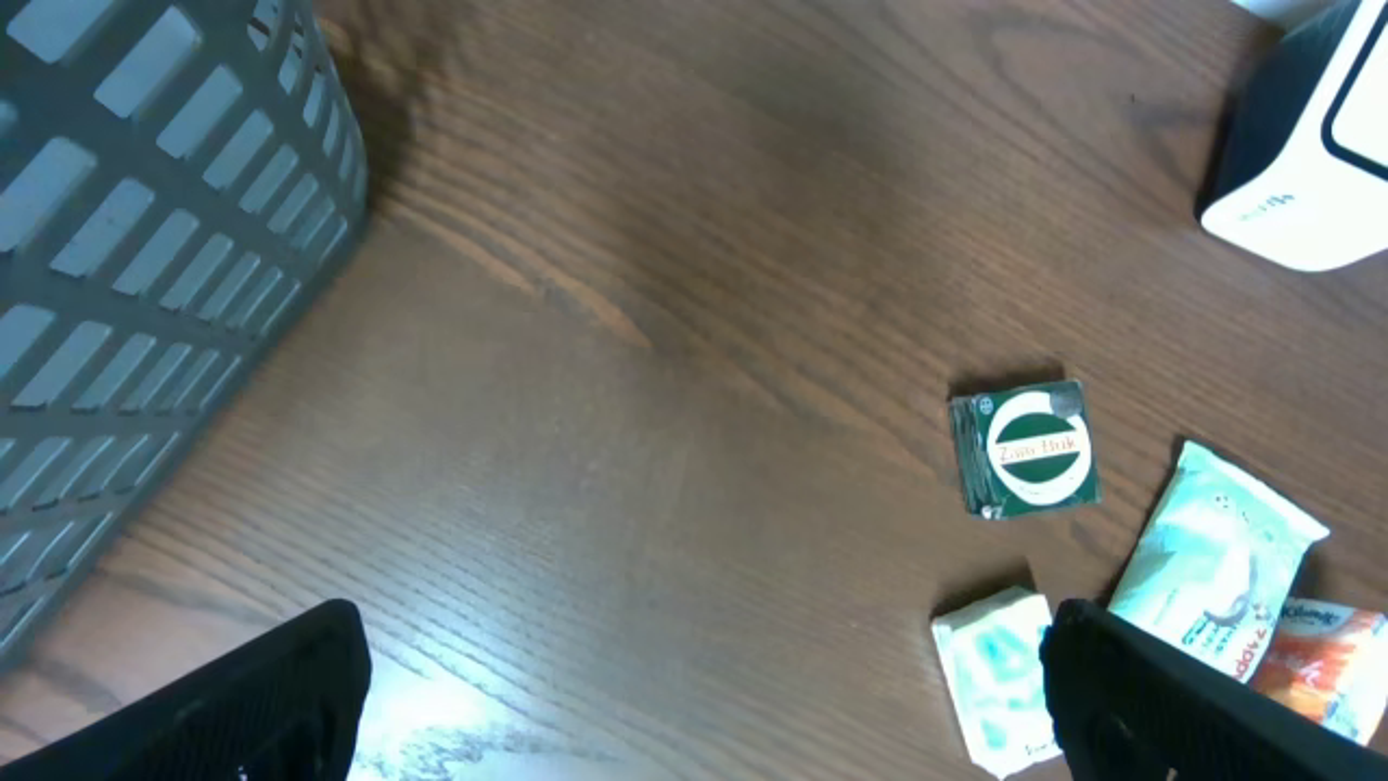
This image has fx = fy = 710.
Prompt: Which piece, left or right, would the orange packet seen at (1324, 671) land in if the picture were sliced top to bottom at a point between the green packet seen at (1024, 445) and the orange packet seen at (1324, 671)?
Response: right

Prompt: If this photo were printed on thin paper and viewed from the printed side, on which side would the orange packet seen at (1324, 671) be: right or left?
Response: right

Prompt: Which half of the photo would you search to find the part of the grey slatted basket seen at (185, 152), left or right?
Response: left

